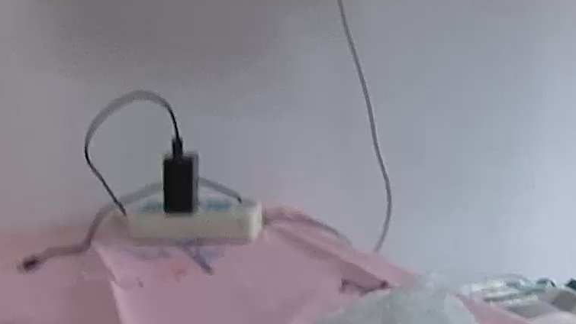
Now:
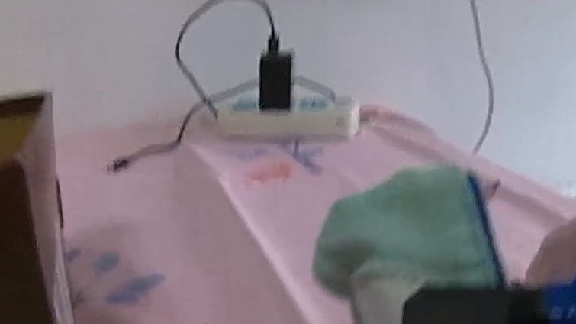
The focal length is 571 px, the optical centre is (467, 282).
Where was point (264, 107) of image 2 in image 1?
[168, 209]
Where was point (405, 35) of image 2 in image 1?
[312, 134]
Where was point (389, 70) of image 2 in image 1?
[297, 170]
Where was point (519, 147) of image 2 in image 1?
[434, 243]
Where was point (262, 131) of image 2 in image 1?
[166, 233]
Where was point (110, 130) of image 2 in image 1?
[27, 228]
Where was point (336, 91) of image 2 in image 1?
[240, 193]
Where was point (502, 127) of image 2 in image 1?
[415, 223]
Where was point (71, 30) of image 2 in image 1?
out of view
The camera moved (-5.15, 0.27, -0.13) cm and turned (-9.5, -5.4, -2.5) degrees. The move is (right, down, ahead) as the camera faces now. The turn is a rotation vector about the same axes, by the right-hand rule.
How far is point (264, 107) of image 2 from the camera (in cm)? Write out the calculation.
In image 1: (168, 209)
Lens distortion: too large to triangulate
Depth by eye ≈ 59.6 cm
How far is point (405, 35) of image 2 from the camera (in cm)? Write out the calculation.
In image 1: (312, 134)
Lens distortion: too large to triangulate
Depth by eye ≈ 77.5 cm
